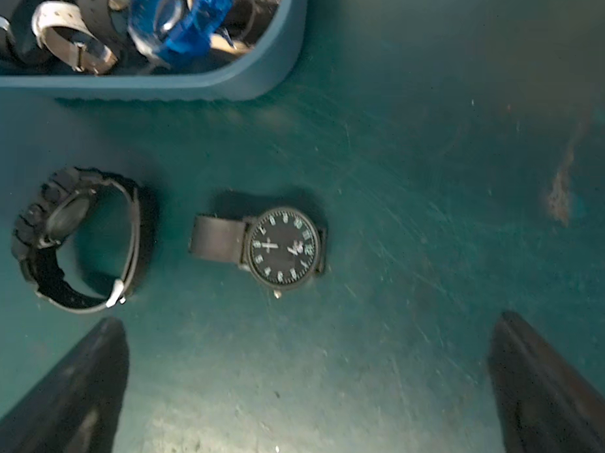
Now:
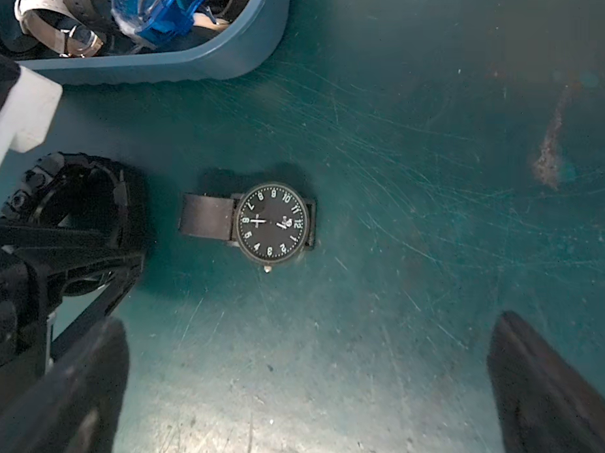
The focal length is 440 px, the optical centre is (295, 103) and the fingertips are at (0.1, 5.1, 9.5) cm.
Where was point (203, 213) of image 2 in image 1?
[214, 235]
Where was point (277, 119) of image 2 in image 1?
[290, 143]
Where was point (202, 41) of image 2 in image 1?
[219, 64]
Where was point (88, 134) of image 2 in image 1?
[101, 150]
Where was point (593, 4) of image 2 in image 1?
out of view
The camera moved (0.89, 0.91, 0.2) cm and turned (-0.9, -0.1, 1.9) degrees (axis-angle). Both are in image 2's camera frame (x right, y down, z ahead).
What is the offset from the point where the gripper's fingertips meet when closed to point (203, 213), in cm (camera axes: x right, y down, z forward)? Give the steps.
Same point in image 1: (214, 235)
Lens distortion: small, but non-square pixels can throw off triangulation
Depth ~ 24.4 cm
Right of the camera ~ -5.1 cm
Down from the camera ~ 5.7 cm
Offset = (right, down, depth) - fingertips = (-5.1, 5.7, 24.4) - (0.1, 5.1, 9.5) = (-5.2, 0.6, 14.9) cm
Would closing now pinch that exact spot? no
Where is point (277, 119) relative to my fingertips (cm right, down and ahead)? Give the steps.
Same point in image 1: (290, 143)
Lens distortion: small, but non-square pixels can throw off triangulation
Depth ~ 26.9 cm
Right of the camera = (x - centre x) * depth / focal length = (277 - 295) * 26.9 / 440 = -1.1 cm
Down from the camera = (y - centre y) * depth / focal length = (119 - 103) * 26.9 / 440 = 1.0 cm
Offset = (right, down, depth) - fingertips = (-1.1, 1.0, 26.9) - (0.1, 5.1, 9.5) = (-1.2, -4.1, 17.4) cm
Would closing now pinch that exact spot? no
